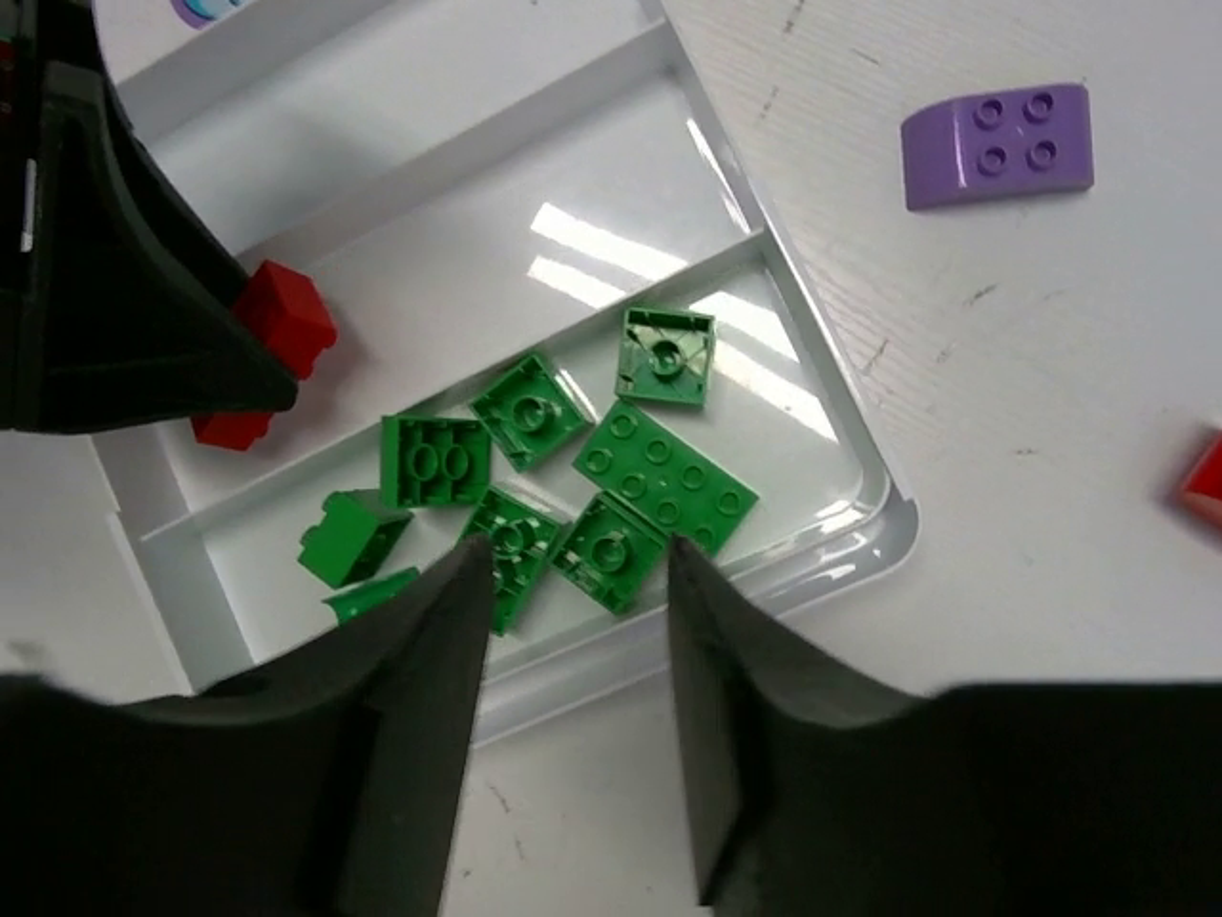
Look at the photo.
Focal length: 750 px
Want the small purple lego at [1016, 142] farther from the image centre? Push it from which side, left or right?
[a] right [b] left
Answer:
b
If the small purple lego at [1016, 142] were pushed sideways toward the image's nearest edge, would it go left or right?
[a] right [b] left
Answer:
a
